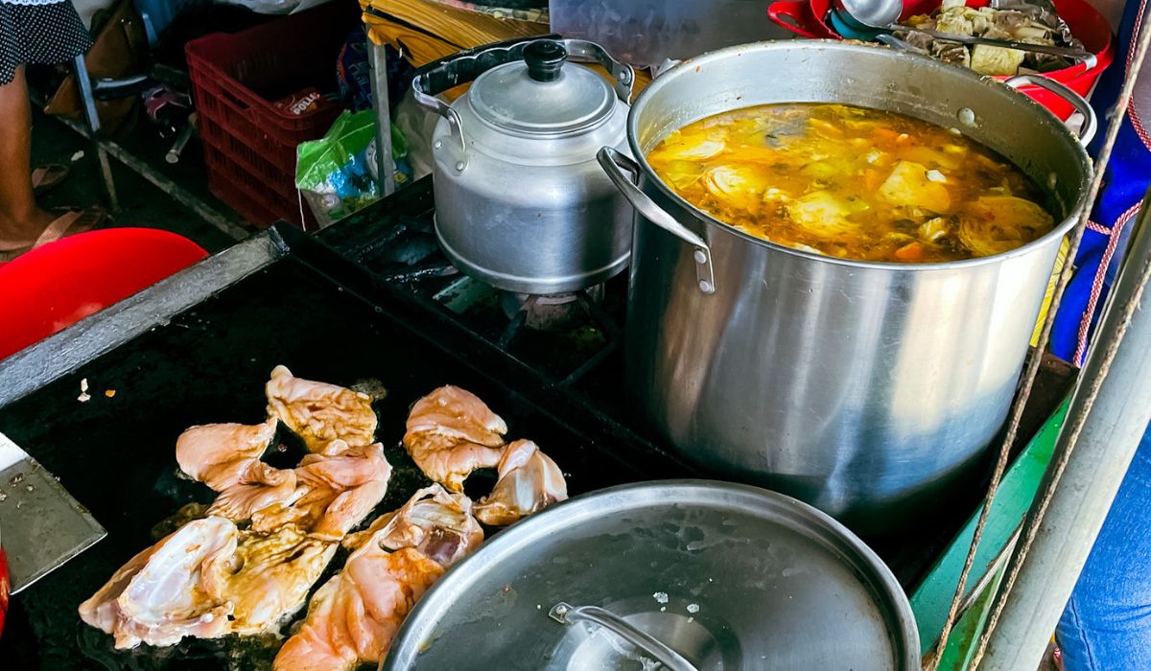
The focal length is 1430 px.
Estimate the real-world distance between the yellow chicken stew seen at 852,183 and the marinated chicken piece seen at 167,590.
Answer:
Approx. 0.69 m
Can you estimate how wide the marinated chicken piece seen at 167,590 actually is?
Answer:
Approx. 0.09 m
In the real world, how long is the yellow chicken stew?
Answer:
Approx. 0.36 m
